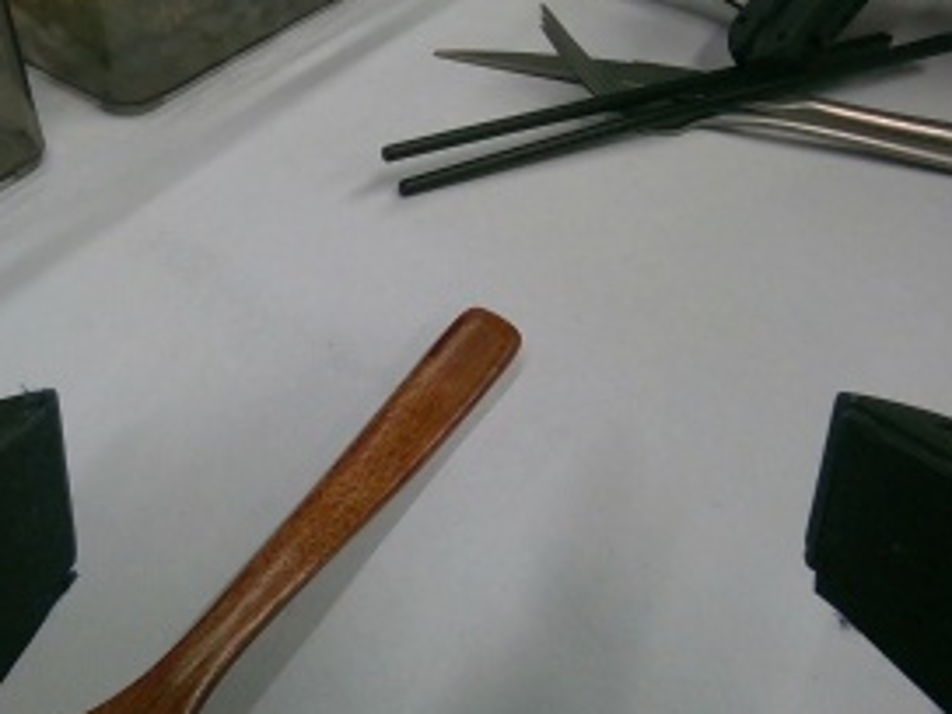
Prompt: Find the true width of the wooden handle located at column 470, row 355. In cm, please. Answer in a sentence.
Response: For the wooden handle located at column 470, row 355, the width is 1.1 cm.

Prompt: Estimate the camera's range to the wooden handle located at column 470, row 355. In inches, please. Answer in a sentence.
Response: The wooden handle located at column 470, row 355 appears at a camera distance of 6.7 in.

